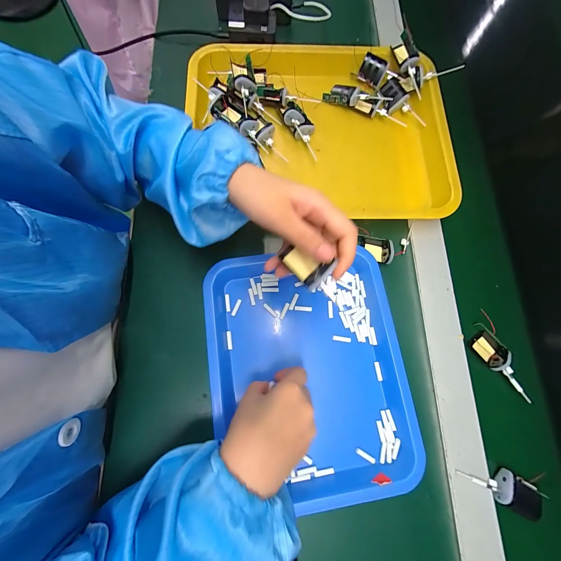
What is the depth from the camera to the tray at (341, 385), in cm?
30.8
